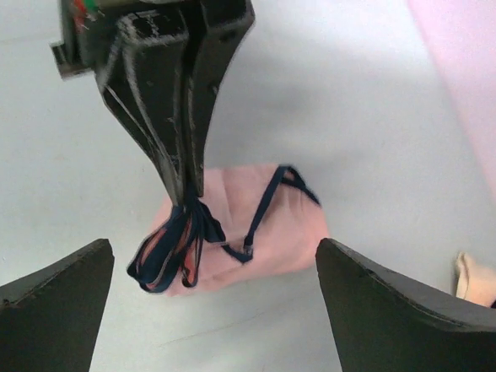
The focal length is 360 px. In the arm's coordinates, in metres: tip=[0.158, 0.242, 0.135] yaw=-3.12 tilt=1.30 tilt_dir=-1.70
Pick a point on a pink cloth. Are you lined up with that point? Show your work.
Pink cloth: at (290, 234)
Spot straight below the gripper: (152, 276)
Gap right in the picture ≈ 0.142 m
Gap up in the picture ≈ 0.057 m
Picture right, in the arm's axes = (cos(yaw), sin(yaw)) = (cos(-3.12), sin(-3.12)) = (-1.000, -0.022)
Picture up, in the arm's axes = (-sin(yaw), cos(yaw)) = (0.022, -1.000)
Move = gap right × picture right + gap up × picture up = 0.142 × (-1.000, -0.022) + 0.057 × (0.022, -1.000) = (-0.141, -0.060) m
Target = tip + move = (0.158, 0.242) + (-0.141, -0.060) = (0.017, 0.182) m
Distance to move = √((-0.141)² + (-0.060)²) = 0.153 m
Lined up (within 0.02 m)? 0.153 ≥ 0.02, so no
